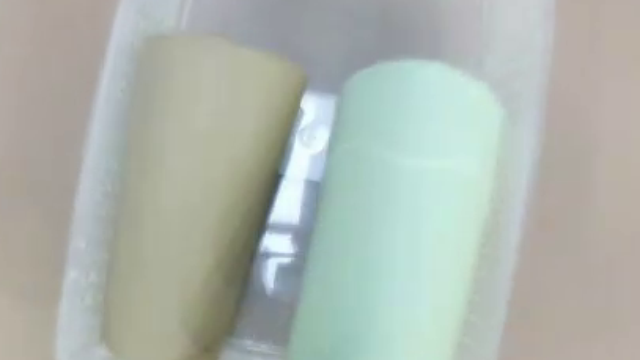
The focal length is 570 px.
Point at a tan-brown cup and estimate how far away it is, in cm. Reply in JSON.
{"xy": [213, 101], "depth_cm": 24.3}
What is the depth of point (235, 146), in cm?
25.1
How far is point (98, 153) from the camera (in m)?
0.263
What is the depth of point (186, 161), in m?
0.250
